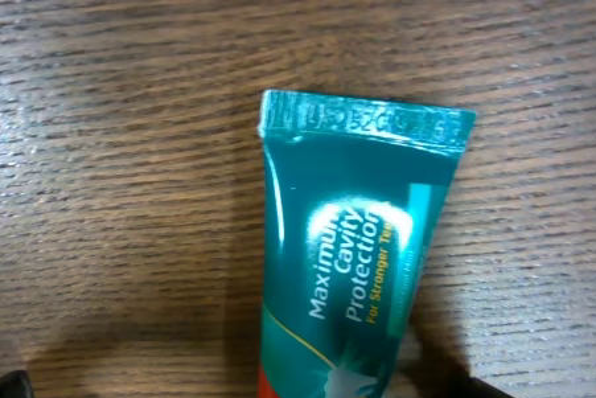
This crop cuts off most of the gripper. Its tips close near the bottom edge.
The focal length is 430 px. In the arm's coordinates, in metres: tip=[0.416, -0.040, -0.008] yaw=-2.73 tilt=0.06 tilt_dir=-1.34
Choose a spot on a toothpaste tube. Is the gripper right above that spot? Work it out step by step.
Toothpaste tube: pixel (364, 154)
Spot straight below the gripper: (248, 393)
Gap right in the image: about 0.018 m
Gap up in the image: about 0.054 m
Image right, in the arm's axes = (cos(yaw), sin(yaw)) = (cos(-2.73), sin(-2.73)) = (-0.916, -0.400)
Image up, in the arm's axes = (-sin(yaw), cos(yaw)) = (0.400, -0.916)
Move = gap right * image right + gap up * image up = 0.018 * (-0.916, -0.400) + 0.054 * (0.400, -0.916) = (0.005, -0.057) m
Goal = tip + move = (0.416, -0.040) + (0.005, -0.057) = (0.421, -0.097) m
Length of the move = sqrt(0.005^2 + (-0.057)^2) = 0.057 m
Lined up (within 0.02 m)? 0.057 >= 0.02, so no
